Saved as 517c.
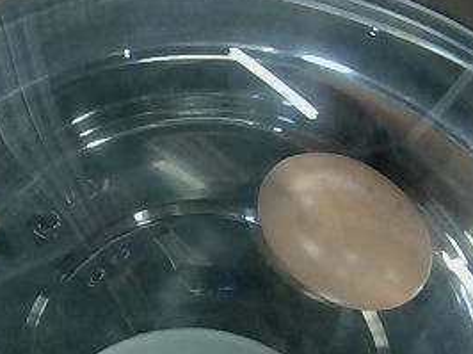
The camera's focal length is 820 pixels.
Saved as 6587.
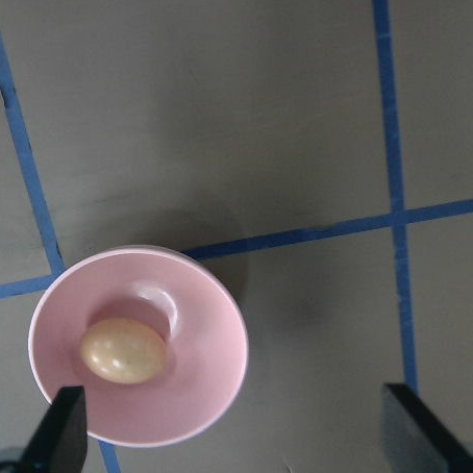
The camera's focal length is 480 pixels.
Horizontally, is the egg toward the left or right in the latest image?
Left
